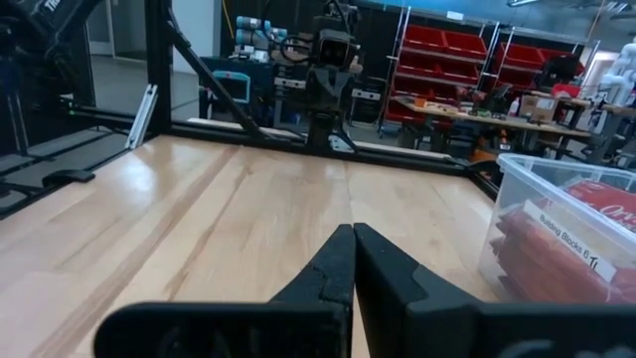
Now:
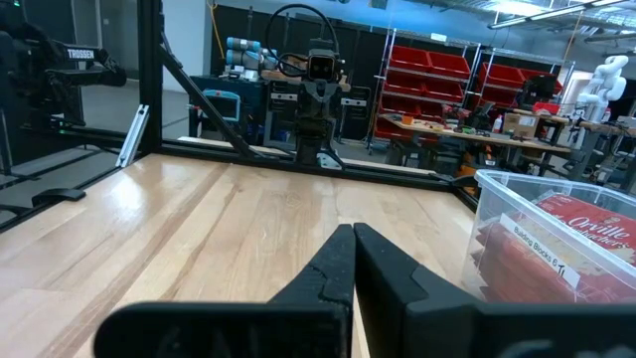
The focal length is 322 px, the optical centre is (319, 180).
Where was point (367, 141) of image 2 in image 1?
[378, 124]
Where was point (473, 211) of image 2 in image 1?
[491, 197]
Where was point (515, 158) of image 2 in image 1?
[531, 142]
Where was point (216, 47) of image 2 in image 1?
[225, 26]
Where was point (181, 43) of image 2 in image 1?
[190, 22]
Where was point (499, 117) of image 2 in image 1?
[516, 100]
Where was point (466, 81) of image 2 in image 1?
[482, 61]
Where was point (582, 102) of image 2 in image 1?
[606, 84]
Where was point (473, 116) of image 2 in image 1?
[489, 99]
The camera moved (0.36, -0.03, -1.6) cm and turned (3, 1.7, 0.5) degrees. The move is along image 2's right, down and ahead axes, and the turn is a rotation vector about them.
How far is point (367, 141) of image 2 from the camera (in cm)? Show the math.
In image 1: (378, 124)
Lens distortion: small
Corrected for the turn = (378, 124) rotated by (-3, -1.7, -0.5) degrees = (367, 141)
Shift in x = 367 − 367 = 0 px, too small to triangulate
Depth by eye ≈ 378.9 cm
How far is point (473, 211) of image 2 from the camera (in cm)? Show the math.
In image 1: (491, 197)
Lens distortion: small
Corrected for the turn = (491, 197) rotated by (-3, -1.7, -0.5) degrees = (480, 212)
Shift in x = 480 − 473 = 7 px, too small to triangulate
Depth by eye ≈ 67.6 cm
